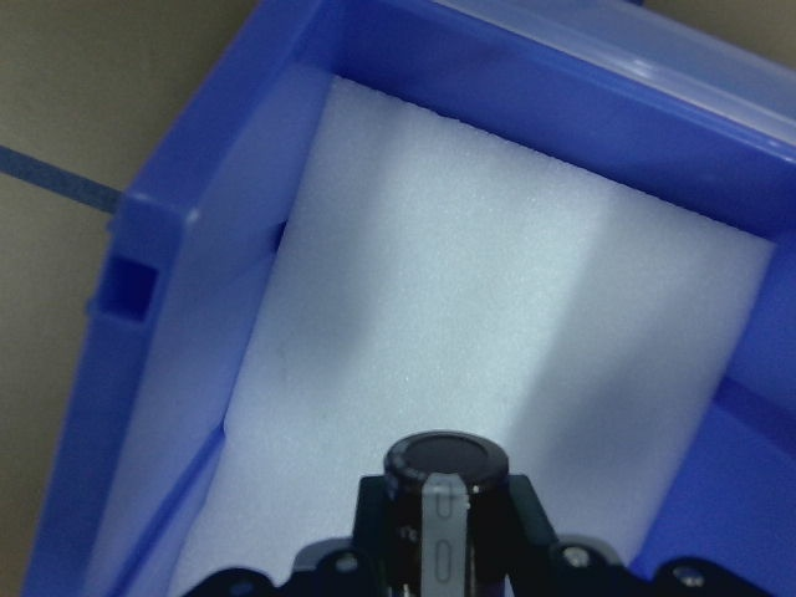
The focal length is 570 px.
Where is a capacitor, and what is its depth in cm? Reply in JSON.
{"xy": [445, 478], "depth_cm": 13.4}
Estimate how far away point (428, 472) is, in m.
0.138
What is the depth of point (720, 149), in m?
0.191
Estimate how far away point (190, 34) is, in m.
0.218
